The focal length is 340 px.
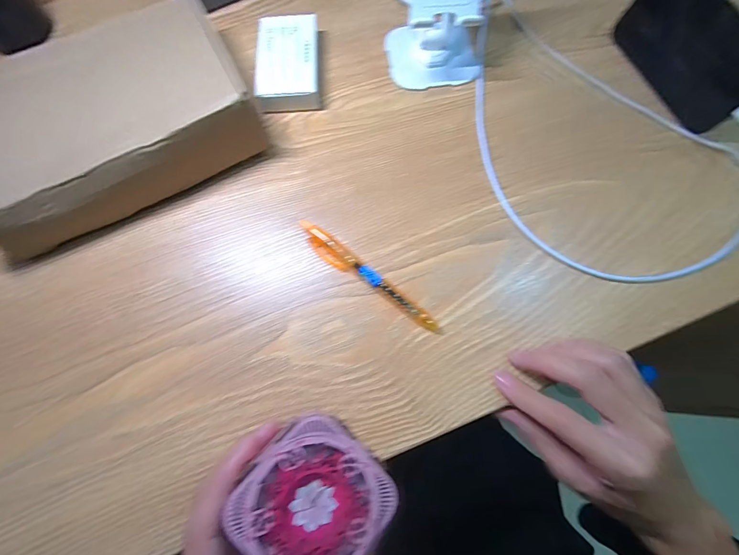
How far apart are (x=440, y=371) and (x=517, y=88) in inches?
11.41

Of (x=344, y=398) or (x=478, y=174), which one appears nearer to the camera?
(x=344, y=398)

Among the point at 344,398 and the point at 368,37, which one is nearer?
the point at 344,398

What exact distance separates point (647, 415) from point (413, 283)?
16.8cm

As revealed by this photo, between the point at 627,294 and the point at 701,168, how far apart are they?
0.147 m

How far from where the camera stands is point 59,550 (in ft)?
0.727

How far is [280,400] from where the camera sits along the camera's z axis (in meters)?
0.246

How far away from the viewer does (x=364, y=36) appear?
1.183ft

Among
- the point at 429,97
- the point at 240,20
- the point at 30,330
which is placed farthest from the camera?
the point at 240,20

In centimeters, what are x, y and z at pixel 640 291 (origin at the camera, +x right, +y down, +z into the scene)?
(21.5, 1.1, 26.8)

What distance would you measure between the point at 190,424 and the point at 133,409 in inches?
1.70

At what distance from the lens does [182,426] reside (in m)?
0.242

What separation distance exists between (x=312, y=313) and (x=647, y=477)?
9.09 inches

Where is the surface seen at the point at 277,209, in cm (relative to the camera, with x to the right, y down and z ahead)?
(-8.0, -5.9, 29.6)

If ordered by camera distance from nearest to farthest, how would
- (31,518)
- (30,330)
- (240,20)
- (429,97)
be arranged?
(31,518) < (30,330) < (429,97) < (240,20)

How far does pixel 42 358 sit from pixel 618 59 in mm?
589

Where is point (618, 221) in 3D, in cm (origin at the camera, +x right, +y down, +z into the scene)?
(21.6, -4.9, 29.4)

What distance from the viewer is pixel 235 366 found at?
0.255 m

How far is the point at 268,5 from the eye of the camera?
1.255ft

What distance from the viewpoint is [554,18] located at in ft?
1.199

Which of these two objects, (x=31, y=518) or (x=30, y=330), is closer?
(x=31, y=518)

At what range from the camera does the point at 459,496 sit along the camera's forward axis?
1.440ft

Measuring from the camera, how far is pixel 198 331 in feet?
0.865
